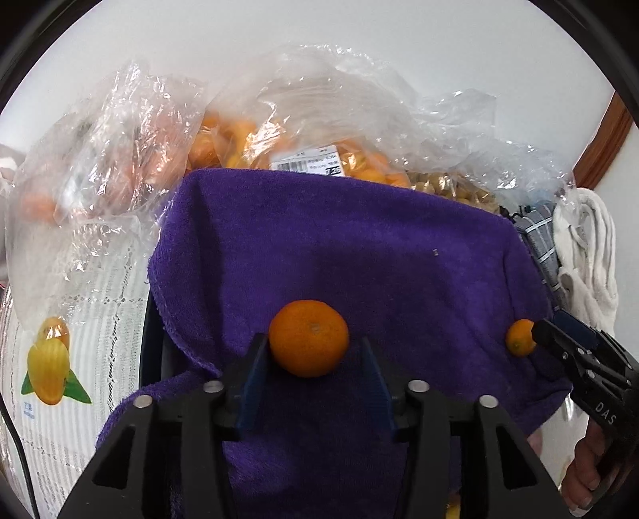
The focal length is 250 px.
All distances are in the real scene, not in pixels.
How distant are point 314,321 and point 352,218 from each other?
9.9 centimetres

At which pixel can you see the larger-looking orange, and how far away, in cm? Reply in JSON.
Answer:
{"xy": [308, 337], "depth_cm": 10.7}

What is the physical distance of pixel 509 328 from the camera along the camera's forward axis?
174 millimetres

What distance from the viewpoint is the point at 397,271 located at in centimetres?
17.6

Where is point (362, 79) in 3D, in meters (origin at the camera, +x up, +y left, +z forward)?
(0.179, -0.042, 0.166)

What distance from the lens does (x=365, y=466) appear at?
104 millimetres

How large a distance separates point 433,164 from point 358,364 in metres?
0.209

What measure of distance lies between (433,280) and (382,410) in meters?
0.138

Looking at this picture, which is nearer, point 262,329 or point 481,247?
point 262,329

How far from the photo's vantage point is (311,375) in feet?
0.366

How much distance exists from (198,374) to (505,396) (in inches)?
8.72

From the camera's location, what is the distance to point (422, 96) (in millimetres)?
179

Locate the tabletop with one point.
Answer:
(100,304)

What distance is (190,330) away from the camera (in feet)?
0.348

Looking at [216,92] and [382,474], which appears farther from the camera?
[216,92]

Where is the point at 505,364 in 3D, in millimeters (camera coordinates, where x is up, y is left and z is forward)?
(-75, -164, 155)

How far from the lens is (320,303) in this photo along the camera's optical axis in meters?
0.120

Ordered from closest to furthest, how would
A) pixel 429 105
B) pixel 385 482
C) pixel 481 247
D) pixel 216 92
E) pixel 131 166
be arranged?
pixel 385 482 → pixel 131 166 → pixel 216 92 → pixel 429 105 → pixel 481 247

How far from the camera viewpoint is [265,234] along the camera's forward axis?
163mm

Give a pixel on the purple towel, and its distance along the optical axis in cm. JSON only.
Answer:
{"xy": [340, 248], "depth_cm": 17.5}
